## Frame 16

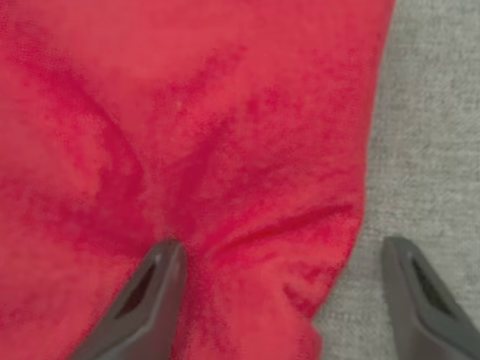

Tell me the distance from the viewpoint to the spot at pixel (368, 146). 11.0 cm.
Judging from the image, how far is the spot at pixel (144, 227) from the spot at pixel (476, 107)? 7.8 cm.
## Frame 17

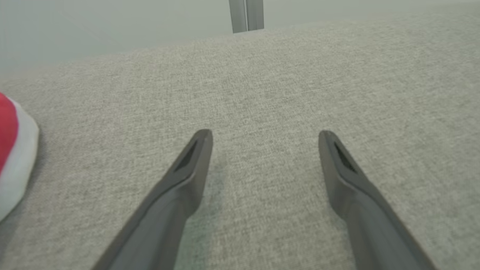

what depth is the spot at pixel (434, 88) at 13.8 cm.
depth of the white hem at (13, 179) 10.9 cm.
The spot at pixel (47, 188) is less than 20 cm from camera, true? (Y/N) Y.
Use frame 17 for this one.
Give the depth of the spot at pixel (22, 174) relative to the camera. 11.5 cm.
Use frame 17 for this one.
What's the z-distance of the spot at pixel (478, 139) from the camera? 10.8 cm.
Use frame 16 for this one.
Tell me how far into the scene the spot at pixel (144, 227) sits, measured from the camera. 10.3 cm.
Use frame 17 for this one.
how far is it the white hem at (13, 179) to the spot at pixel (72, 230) 3.7 cm.
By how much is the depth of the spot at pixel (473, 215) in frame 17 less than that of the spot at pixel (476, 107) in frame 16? 2.6 cm.
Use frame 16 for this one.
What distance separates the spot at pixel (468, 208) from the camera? 9.8 cm.
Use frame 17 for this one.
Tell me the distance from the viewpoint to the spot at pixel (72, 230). 10.0 cm.
